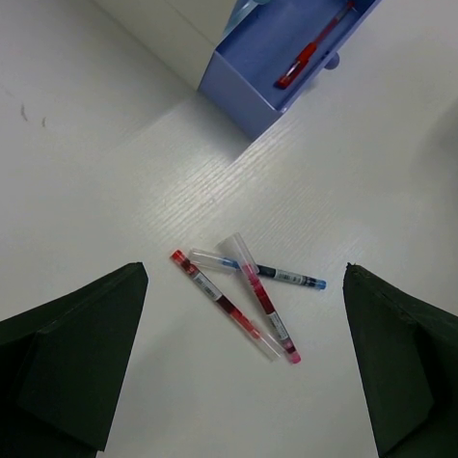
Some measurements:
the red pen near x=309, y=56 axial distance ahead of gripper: 324mm
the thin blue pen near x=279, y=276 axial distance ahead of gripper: 119mm
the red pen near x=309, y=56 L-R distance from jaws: 65mm right
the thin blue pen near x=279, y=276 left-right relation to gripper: Right
